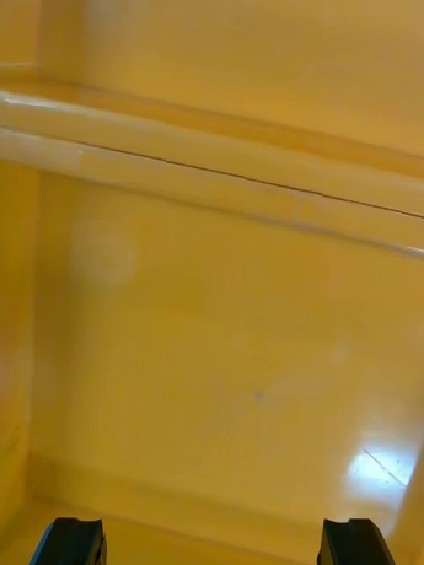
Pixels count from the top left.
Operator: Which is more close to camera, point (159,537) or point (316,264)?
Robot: point (316,264)
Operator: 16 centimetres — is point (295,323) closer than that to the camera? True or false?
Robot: false
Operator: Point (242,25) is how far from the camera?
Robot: 24.6 centimetres
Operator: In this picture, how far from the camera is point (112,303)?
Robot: 31.0 centimetres
